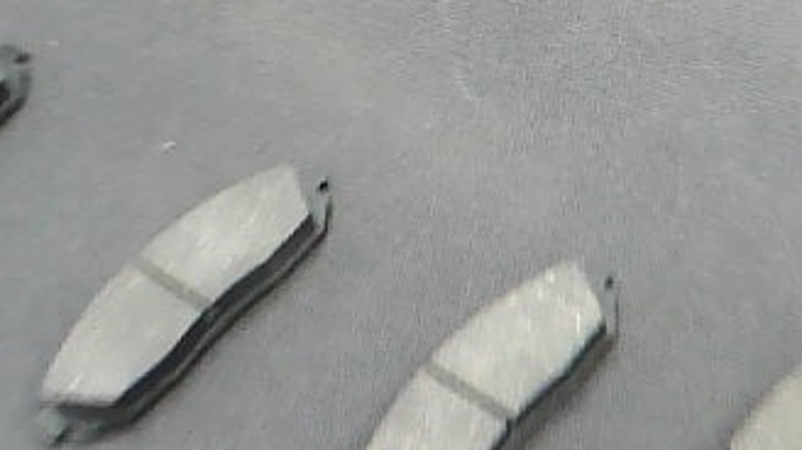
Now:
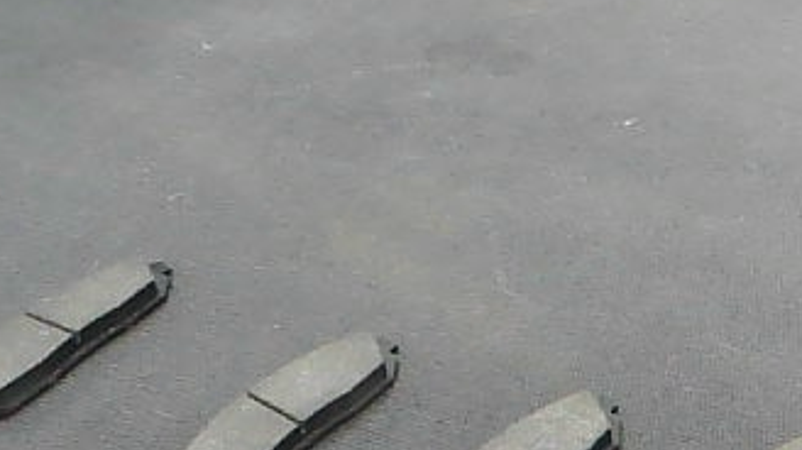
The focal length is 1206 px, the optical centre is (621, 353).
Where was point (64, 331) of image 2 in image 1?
out of view
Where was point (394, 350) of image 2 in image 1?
[323, 187]
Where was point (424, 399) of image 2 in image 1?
[364, 259]
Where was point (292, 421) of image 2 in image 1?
[196, 306]
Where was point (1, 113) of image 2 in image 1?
out of view
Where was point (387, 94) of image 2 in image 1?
out of view
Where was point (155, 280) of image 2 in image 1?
[6, 76]
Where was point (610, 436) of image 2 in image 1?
[603, 329]
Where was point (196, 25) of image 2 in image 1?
out of view
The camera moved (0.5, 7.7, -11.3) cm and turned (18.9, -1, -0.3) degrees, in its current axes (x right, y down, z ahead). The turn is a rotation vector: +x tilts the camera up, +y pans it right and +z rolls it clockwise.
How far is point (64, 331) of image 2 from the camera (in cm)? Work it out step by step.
Same point in image 1: out of view, so can't triangulate
Depth by eye ≈ 51.2 cm
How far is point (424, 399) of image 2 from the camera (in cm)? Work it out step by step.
Same point in image 1: (364, 259)
Lens distortion: small
With the camera's turn undone = (364, 259) rotated by (-18.9, 1, 0.3) degrees = (378, 662)
Disparity in y = 662 - 399 = 263 px
Pixels from centre = 662 - 353 = 309 px
Depth = (focal length * move down - pixels from centre * move ahead) / disparity = (1206 * 7.7 - 309 * (-11.3)) / 263 = (9286.2 - (-3491.7)) / 263 = 12777.9 / 263 = 48.6 cm
